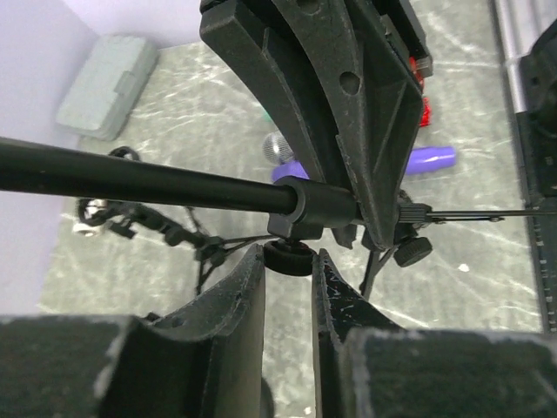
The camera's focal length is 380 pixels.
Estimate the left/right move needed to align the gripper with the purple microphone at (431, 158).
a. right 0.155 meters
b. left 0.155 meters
a

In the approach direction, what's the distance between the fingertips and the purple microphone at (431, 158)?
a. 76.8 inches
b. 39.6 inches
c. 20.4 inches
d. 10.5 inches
d

